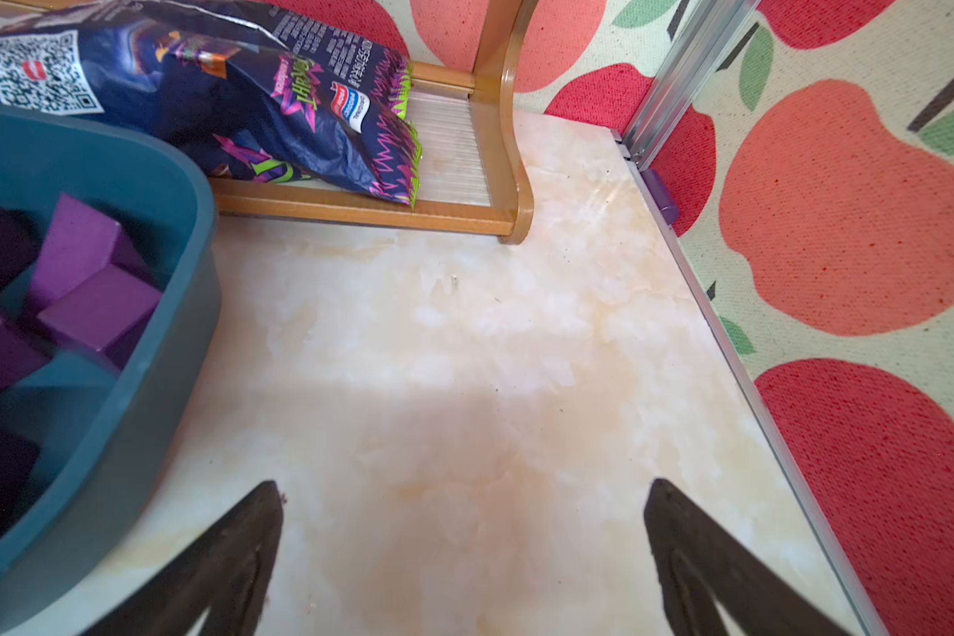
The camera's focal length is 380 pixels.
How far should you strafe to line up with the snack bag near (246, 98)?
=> left 10.5 centimeters
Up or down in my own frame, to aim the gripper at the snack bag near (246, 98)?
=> up
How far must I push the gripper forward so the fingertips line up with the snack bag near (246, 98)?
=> 13.8 centimeters
